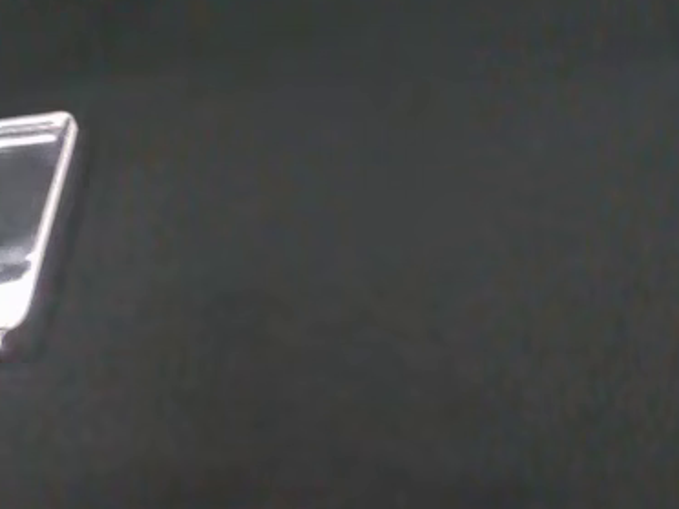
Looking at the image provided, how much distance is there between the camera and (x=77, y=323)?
37.3 centimetres

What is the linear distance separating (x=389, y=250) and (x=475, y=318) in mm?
40

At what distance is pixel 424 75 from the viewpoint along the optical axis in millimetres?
407

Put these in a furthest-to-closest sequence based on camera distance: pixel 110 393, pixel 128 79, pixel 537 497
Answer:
1. pixel 128 79
2. pixel 110 393
3. pixel 537 497

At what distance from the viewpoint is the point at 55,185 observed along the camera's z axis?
1.356ft

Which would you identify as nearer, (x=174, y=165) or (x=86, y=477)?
(x=86, y=477)

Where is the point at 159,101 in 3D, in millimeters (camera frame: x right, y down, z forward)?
(-70, -60, 432)

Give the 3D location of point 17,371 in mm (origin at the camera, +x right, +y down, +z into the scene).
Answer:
(-104, 38, 366)

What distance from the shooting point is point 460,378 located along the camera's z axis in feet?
1.071

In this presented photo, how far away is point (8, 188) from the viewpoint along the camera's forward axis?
1.369 feet

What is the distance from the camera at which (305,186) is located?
0.387 m

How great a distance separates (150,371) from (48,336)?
0.042 metres

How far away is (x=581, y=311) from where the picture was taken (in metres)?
0.331

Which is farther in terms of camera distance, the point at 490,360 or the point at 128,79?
the point at 128,79

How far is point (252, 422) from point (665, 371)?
0.394ft

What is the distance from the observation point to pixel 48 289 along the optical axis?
385 millimetres

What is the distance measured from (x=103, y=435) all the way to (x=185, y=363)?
0.032m

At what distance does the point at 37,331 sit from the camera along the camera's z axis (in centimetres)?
37.5

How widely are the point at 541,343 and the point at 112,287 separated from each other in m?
0.146

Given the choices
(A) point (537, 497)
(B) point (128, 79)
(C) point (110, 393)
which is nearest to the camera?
(A) point (537, 497)

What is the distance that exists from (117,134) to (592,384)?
208 mm

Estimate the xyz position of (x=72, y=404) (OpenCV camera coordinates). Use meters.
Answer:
(-0.084, 0.047, 0.353)
